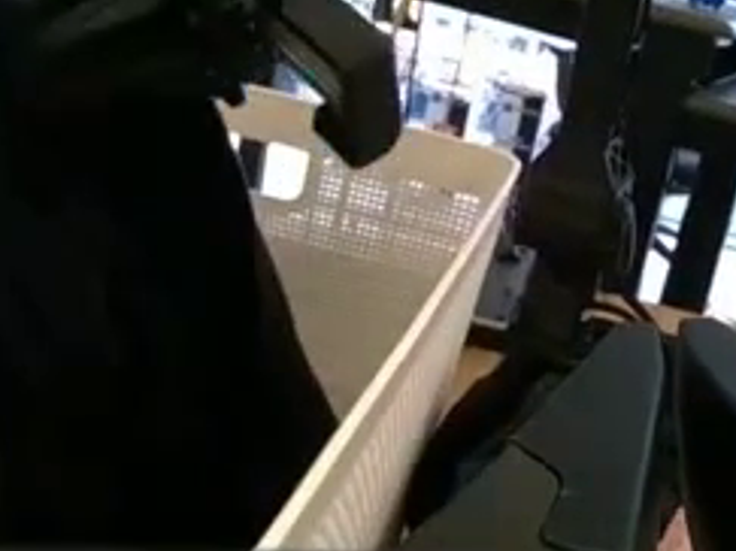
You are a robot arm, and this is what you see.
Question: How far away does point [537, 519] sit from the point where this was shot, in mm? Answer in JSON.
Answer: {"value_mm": 63}

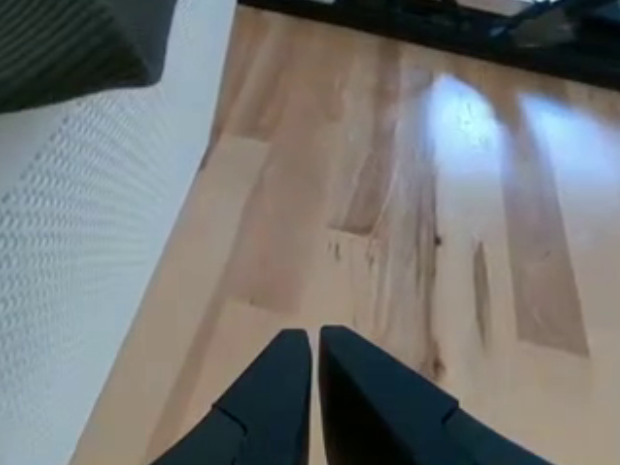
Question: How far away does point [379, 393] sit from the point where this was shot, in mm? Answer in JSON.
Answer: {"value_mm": 79}

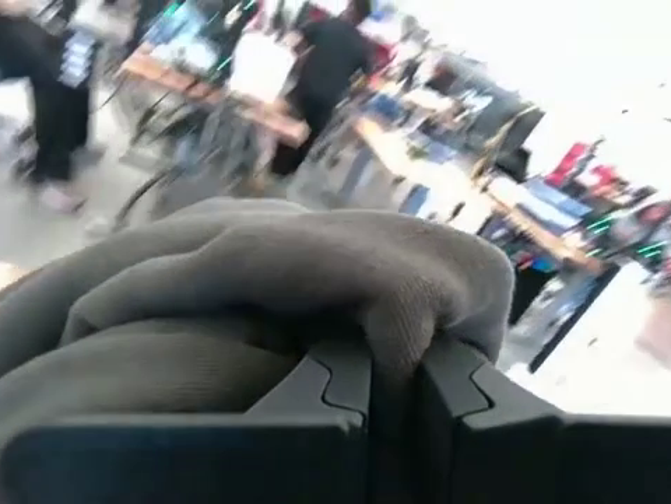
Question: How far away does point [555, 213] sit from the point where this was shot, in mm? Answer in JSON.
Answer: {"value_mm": 3151}

